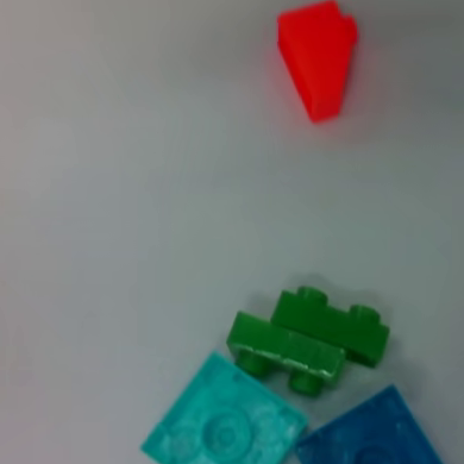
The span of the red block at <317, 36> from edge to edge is 0.8 inches.
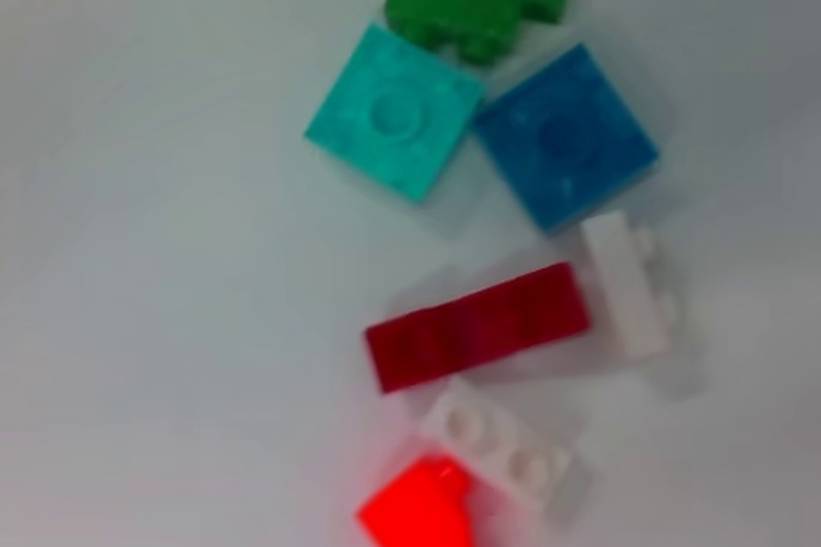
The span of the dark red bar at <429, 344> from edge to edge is 0.6 inches.
